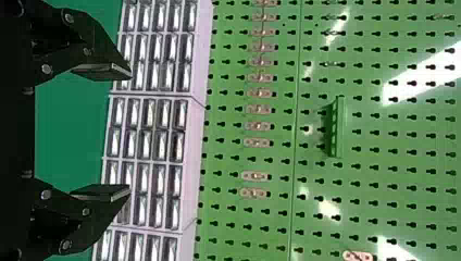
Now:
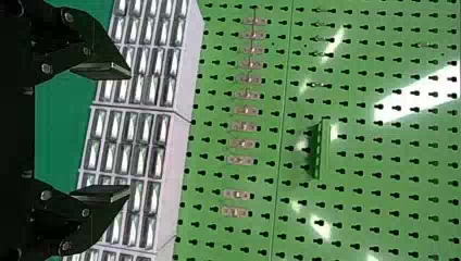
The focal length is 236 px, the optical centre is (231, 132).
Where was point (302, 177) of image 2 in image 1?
[318, 156]
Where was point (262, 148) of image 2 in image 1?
[277, 129]
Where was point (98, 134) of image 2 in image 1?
[118, 122]
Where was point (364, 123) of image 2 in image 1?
[379, 100]
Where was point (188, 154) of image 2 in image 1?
[205, 139]
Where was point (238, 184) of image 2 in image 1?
[255, 166]
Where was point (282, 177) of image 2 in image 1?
[298, 157]
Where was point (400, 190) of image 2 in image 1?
[417, 165]
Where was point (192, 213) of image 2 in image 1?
[212, 196]
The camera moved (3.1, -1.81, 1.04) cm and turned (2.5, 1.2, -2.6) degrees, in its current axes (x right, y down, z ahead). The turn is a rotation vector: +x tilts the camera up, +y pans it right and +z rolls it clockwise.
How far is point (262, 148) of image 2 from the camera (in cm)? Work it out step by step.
Match in image 1: (277, 129)
Lens distortion: small
Corrected for the turn = (277, 129) rotated by (-2.5, -1.2, 2.6) degrees = (272, 141)
Parallax in x = 272 - 262 = 10 px
Pixels from centre = 272 - 231 = 41 px
Depth = (focal length * move right - pixels from centre * move ahead) / parallax = (236 * 3.1 - 41 * 1.04) / 10 = (731.6 - 42.64) / 10 = 688.96 / 10 = 68.9 cm
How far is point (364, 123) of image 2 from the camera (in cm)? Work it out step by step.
Match in image 1: (379, 100)
Lens distortion: small
Corrected for the turn = (379, 100) rotated by (-2.5, -1.2, 2.6) degrees = (373, 117)
Parallax in x = 373 - 364 = 9 px, too small to triangulate
Depth by eye ≈ 68.1 cm
